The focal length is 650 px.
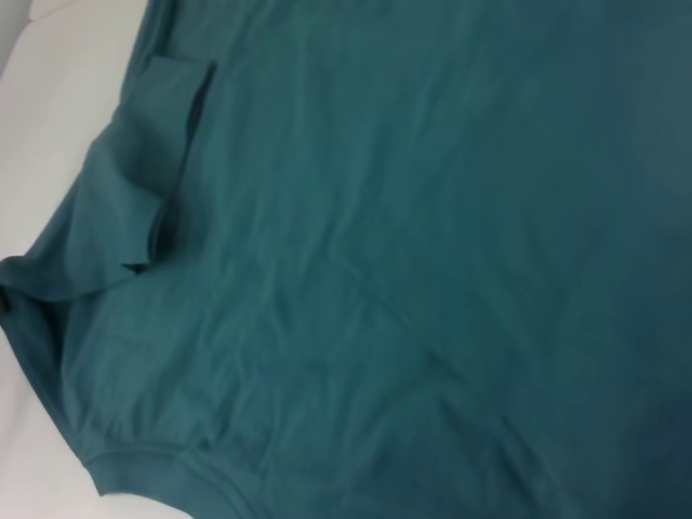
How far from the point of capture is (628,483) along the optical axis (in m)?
0.209

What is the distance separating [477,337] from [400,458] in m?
0.057

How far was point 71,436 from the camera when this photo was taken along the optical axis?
0.415 metres

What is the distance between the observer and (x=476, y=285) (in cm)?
26.5

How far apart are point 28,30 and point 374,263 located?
685 mm

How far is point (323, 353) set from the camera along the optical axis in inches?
11.99

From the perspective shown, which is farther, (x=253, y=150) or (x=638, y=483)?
(x=253, y=150)

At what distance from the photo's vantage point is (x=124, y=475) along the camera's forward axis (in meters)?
0.372

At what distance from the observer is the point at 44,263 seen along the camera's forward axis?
1.589 ft

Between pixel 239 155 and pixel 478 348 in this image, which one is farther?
pixel 239 155

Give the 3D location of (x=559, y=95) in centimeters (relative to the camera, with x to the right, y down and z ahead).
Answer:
(8.4, -6.7, 26.6)

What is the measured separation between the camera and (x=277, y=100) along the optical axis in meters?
0.394

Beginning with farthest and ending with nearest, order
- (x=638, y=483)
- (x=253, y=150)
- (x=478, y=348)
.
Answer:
(x=253, y=150)
(x=478, y=348)
(x=638, y=483)

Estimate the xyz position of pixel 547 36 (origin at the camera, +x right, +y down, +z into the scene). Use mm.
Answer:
(82, -95, 279)

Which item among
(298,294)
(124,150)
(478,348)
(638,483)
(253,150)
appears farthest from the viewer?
(124,150)

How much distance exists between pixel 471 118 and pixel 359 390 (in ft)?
0.427

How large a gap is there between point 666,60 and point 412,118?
0.372 ft

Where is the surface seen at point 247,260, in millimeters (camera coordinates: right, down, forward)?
(-58, -1, 363)

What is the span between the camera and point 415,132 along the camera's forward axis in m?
0.312

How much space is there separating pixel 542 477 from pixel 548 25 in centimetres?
18.3

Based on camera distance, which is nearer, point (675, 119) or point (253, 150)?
point (675, 119)

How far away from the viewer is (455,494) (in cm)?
24.4

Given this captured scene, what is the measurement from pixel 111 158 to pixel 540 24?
296mm
